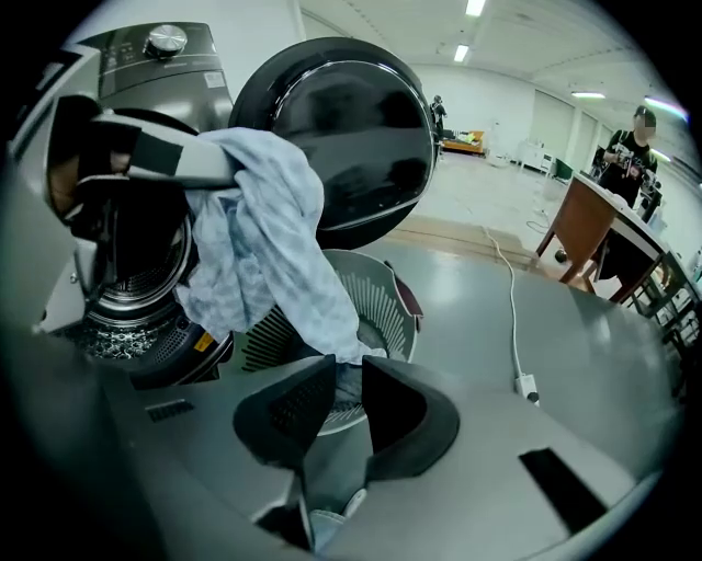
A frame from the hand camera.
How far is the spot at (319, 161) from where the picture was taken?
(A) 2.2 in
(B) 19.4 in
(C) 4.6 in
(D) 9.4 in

(D)

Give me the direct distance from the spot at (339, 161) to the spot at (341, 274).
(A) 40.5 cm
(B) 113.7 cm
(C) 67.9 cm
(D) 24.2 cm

(D)

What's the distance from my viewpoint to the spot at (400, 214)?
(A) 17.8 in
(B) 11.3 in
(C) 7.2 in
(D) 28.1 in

(A)

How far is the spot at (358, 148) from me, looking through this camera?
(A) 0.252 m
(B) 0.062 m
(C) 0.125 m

(A)

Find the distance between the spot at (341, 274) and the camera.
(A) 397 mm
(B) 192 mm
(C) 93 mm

(A)

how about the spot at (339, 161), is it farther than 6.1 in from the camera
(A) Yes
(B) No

(A)

